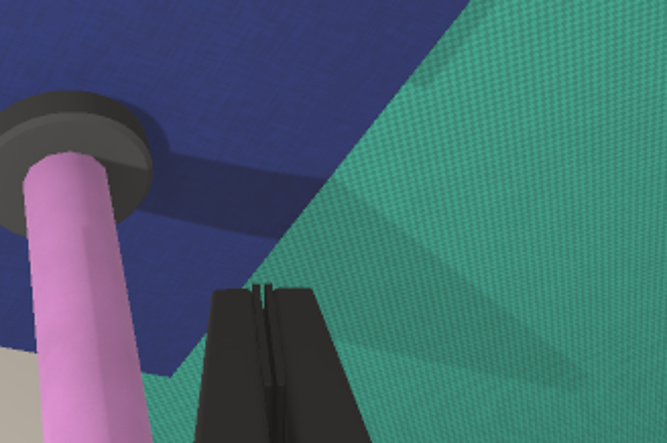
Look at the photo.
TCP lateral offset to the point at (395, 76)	right by 0.103 metres
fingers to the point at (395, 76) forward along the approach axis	0.399 metres
